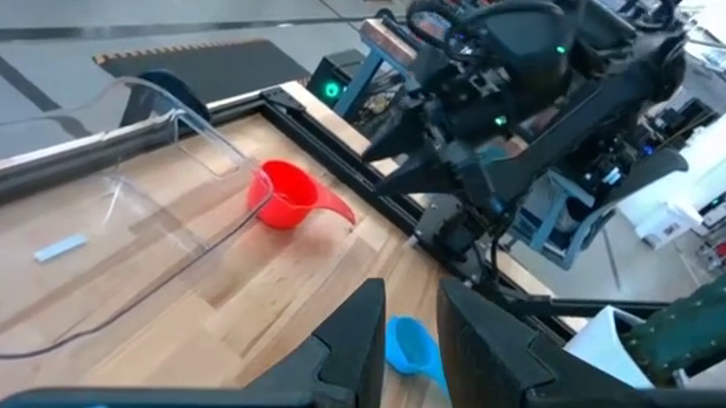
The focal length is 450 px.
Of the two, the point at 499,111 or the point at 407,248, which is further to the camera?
the point at 407,248

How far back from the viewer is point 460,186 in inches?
16.43

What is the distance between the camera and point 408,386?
469 millimetres

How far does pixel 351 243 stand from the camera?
59.9 cm

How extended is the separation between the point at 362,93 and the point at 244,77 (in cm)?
107.4

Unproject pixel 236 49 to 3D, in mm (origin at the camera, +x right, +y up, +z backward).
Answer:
(-796, 970, -2856)

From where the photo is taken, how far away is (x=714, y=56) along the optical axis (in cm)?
435.7

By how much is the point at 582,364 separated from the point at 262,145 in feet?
2.022

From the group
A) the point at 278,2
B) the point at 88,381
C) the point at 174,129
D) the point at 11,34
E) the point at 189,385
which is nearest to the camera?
the point at 88,381

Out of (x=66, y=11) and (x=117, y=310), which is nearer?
(x=117, y=310)

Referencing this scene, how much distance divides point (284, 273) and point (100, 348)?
19.7cm

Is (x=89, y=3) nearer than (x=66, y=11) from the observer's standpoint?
No

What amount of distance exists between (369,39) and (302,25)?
2.405 m

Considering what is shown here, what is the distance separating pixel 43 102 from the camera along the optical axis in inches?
66.24

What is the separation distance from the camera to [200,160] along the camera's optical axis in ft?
1.797

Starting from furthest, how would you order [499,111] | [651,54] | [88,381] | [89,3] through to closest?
[89,3], [651,54], [499,111], [88,381]

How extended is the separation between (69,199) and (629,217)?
540.1 centimetres

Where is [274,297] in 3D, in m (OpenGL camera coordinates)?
(-0.091, -0.097, -0.459)

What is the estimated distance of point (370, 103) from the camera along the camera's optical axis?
208.7cm

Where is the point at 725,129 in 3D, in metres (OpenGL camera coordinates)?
(3.403, 0.702, -4.054)

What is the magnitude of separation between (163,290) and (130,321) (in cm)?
4.1

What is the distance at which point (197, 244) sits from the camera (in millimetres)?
453

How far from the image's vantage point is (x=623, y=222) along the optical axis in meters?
4.813
